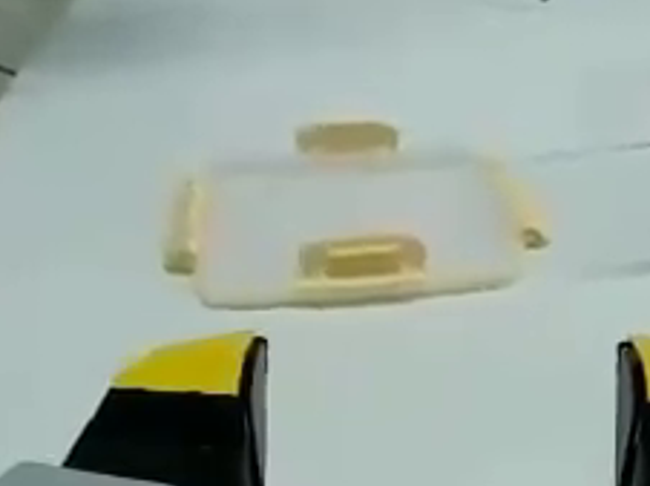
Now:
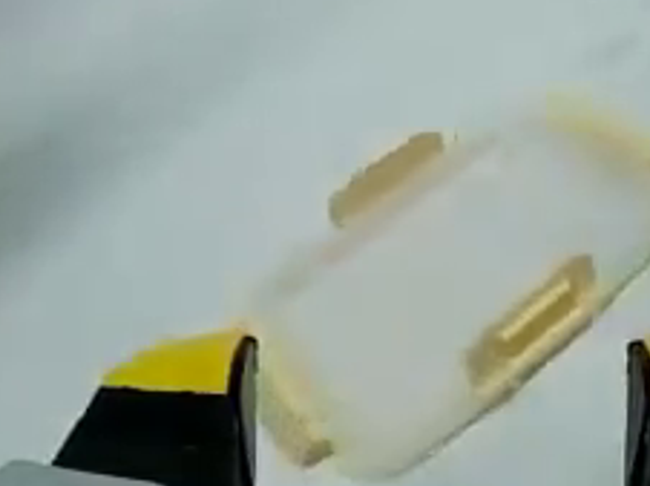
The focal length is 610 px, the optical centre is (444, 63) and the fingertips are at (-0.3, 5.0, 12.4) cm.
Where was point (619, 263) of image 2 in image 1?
[454, 278]
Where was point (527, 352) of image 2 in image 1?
[347, 282]
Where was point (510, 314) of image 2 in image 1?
[344, 242]
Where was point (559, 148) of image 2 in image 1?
[468, 183]
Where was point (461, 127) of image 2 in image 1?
[416, 143]
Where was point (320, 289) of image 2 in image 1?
[252, 180]
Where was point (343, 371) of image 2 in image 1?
[228, 231]
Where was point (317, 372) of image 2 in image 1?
[214, 222]
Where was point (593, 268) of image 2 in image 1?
[425, 259]
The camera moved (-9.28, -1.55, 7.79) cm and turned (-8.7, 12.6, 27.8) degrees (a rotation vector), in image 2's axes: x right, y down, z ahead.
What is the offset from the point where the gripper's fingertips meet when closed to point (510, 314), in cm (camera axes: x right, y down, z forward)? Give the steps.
In image 1: (344, 242)
Lens distortion: noticeable, but triangulation still works here
Without the rotation = (344, 242) rotated by (8.7, -12.6, -27.8) degrees = (287, 212)
Parallax in x = 287 - 510 = -223 px
Pixels from centre = 287 - 444 = -157 px
Depth = (focal length × move right - pixels from centre × move ahead) / parallax = (610 × (-9.28) - (-157) × 7.79) / (-223) = (-5660.8 - (-1223.03)) / (-223) = -4437.77 / (-223) = 19.9 cm
Right of the camera ≈ 2.3 cm
Down from the camera ≈ 8.7 cm
From the fingertips = (right, down, depth) - fingertips = (2.3, 8.7, 19.9) - (-0.3, 5.0, 12.4) = (2.6, 3.7, 7.5) cm
Between the fingers? no
